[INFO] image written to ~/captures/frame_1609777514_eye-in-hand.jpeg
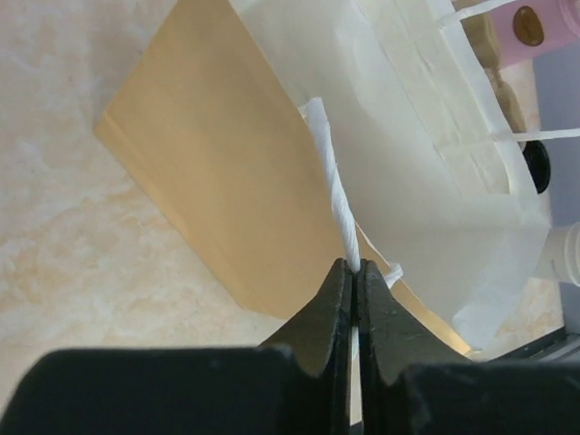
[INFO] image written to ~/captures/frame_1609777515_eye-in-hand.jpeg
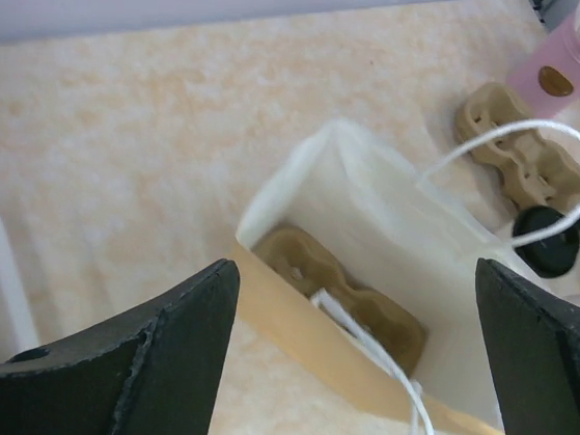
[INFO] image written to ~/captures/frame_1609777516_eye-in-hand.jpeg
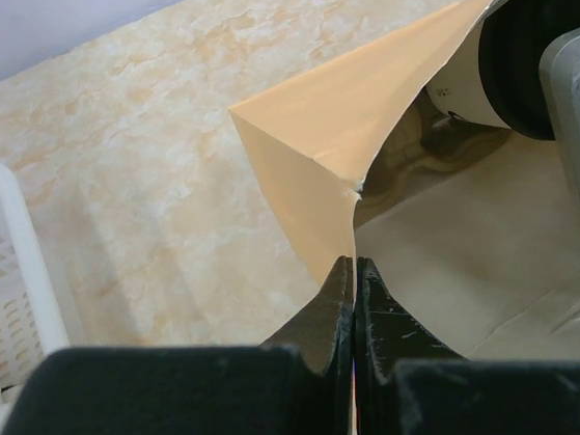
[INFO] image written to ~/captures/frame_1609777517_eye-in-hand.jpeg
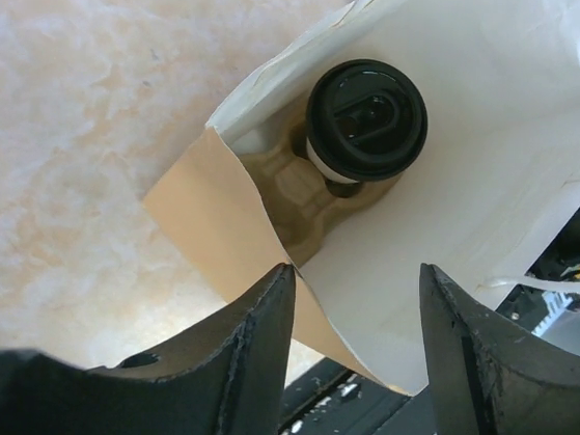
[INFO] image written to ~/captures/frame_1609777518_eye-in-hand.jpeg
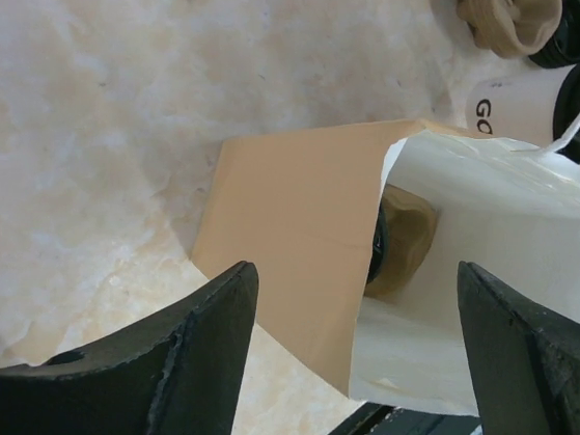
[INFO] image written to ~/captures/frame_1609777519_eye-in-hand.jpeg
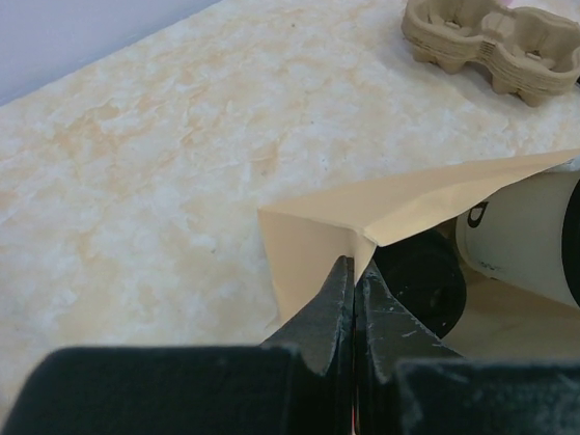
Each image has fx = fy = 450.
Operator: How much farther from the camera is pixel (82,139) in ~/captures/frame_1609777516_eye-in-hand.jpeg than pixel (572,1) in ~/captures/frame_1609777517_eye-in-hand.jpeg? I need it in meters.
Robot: 0.256
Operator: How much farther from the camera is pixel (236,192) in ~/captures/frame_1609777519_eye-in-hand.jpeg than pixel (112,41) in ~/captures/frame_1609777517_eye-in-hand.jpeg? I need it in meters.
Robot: 0.099
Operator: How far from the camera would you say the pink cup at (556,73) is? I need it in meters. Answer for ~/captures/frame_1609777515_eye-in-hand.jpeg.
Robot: 0.600
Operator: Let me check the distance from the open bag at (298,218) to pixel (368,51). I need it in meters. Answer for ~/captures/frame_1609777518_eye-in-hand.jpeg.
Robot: 0.295
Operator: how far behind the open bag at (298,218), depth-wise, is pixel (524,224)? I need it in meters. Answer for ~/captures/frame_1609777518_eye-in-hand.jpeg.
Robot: 0.106
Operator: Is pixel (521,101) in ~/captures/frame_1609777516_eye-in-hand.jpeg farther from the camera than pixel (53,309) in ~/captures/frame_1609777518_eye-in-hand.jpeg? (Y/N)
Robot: N
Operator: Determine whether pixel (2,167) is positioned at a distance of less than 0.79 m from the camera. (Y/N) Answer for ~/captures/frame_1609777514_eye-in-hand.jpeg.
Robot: Y
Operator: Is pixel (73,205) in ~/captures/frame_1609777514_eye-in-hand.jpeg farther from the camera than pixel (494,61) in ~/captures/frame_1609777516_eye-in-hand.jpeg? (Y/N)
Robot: Y
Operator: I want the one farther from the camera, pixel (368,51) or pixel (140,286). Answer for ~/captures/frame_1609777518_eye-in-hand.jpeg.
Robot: pixel (368,51)
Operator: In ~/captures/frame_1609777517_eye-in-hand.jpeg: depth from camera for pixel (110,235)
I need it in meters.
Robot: 0.377
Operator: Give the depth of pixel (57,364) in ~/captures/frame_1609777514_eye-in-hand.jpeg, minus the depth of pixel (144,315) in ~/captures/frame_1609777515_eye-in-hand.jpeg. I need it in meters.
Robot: -0.065
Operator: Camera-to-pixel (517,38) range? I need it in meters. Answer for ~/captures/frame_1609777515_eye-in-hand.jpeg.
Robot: 0.747
